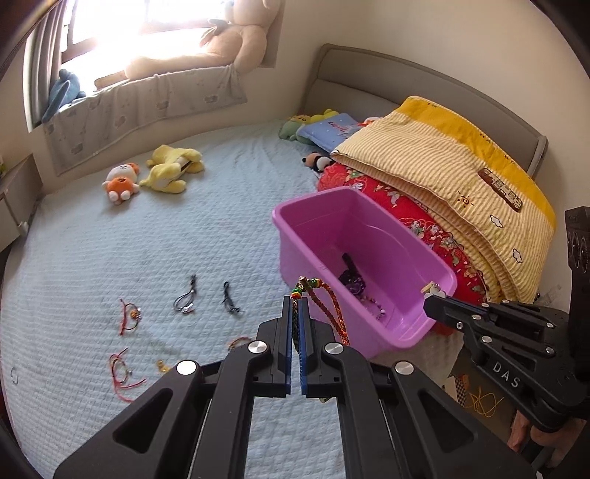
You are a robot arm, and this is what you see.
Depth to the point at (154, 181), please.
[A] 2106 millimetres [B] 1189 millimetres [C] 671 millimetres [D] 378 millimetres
C

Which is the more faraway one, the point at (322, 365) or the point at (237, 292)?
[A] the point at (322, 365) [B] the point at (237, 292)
B

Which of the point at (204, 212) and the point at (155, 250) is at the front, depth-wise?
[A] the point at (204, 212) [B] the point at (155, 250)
B

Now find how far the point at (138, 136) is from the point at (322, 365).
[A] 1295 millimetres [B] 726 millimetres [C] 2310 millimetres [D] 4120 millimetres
A

